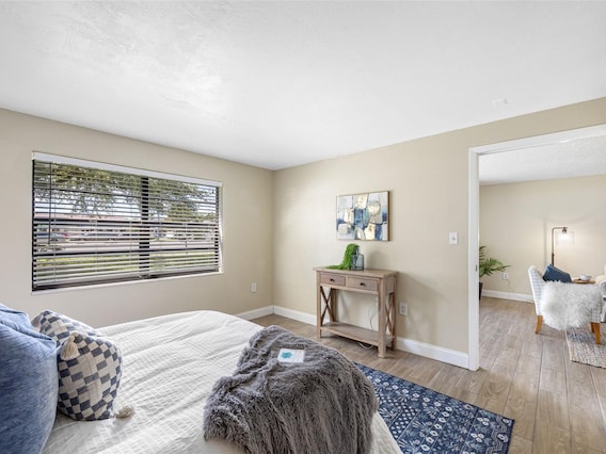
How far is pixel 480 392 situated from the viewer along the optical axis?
7.31ft

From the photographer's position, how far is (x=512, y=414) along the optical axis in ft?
6.43

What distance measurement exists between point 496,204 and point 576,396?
173 inches

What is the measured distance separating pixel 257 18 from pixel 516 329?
4498mm

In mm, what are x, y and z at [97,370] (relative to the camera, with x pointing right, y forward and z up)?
(-743, 1063, -521)

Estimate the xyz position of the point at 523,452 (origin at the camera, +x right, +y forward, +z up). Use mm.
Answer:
(1285, 1622, -1312)

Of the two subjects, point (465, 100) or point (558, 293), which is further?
point (558, 293)

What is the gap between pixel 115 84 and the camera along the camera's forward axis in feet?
6.60

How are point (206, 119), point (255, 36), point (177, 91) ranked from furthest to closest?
point (206, 119) → point (177, 91) → point (255, 36)

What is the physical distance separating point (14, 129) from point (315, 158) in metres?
2.91

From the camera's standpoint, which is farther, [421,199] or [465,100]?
[421,199]

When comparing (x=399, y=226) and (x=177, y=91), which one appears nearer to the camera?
(x=177, y=91)

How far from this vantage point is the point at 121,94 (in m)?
2.15

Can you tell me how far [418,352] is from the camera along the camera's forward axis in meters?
2.96

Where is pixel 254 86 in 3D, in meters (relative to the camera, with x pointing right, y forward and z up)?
(-0.34, 2.01, 0.98)

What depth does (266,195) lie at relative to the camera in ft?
14.6

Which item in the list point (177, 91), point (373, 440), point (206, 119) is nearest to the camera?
point (373, 440)

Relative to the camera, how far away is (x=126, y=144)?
3069mm

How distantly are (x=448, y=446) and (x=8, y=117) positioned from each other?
13.2ft

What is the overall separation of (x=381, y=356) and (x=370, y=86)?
2.51 metres

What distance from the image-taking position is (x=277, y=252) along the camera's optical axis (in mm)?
4448

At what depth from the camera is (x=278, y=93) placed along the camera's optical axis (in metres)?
2.10

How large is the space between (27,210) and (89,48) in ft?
5.47
